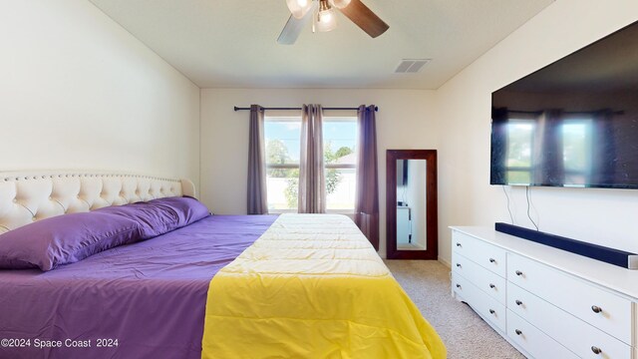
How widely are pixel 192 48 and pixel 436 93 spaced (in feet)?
10.7

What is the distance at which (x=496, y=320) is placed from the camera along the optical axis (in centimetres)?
180

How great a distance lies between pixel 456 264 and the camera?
7.78ft

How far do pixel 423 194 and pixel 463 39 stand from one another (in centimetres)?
203

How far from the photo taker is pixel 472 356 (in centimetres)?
160

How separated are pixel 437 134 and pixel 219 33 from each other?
10.1 feet

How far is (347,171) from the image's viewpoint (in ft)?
12.4

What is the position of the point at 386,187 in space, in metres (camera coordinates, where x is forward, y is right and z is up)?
(3.62, 1.00, -0.13)

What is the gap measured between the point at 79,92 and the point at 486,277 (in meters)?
3.41

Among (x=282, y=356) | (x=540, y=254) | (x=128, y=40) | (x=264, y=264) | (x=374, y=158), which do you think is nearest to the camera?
(x=282, y=356)

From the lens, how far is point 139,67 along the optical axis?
2414mm

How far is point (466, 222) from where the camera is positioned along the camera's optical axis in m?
2.93

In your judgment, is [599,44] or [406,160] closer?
[599,44]

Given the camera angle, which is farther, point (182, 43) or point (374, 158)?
point (374, 158)

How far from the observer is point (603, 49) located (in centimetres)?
142

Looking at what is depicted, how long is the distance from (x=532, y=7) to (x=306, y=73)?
218 centimetres

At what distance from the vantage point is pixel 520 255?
1.60m

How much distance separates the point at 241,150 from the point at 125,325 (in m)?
2.87

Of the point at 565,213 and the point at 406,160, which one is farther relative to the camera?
the point at 406,160

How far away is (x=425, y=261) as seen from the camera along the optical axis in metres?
3.45

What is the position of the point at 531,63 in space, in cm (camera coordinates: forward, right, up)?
(205, 179, 98)

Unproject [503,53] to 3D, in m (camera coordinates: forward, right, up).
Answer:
(2.35, 1.78, 1.21)

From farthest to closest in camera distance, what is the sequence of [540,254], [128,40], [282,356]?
[128,40] → [540,254] → [282,356]
